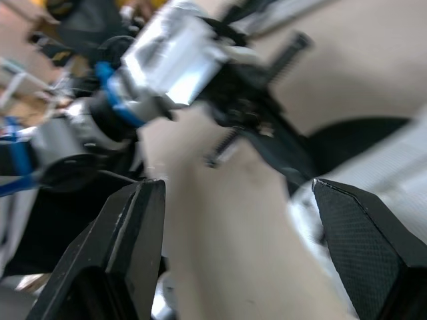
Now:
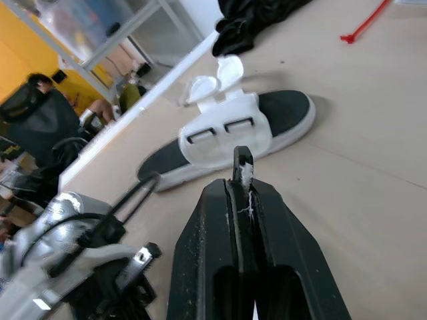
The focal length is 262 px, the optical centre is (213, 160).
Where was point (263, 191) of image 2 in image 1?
on the gripper
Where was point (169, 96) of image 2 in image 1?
out of view
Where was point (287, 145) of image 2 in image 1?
out of view
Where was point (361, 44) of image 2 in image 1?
out of view
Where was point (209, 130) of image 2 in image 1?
out of view
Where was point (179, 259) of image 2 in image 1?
on the gripper
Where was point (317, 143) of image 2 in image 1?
out of view
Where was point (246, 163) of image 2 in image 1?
moved
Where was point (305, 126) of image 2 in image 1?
out of view
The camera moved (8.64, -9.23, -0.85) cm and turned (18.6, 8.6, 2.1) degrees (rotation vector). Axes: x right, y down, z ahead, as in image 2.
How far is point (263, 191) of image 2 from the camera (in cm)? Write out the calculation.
In image 1: it moves with the camera, so can't triangulate
Estimated depth ≈ 7.8 cm
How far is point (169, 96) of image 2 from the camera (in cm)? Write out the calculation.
In image 1: out of view, so can't triangulate
Estimated depth ≈ 66.2 cm
